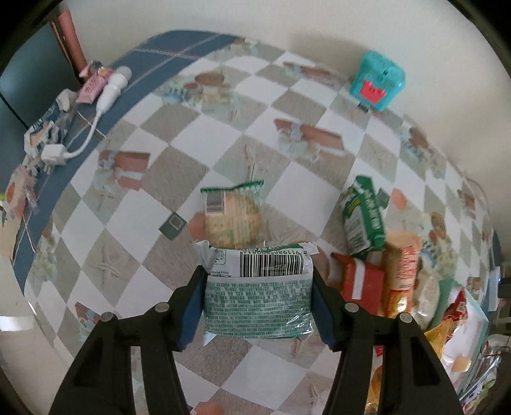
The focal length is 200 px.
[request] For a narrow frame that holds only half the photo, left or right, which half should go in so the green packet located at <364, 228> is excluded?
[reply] Left.
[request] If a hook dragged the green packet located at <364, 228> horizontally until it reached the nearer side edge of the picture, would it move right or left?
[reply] Right.
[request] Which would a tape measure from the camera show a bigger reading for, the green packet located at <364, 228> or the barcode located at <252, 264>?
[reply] The green packet.
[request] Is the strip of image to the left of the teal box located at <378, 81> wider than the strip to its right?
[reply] Yes.
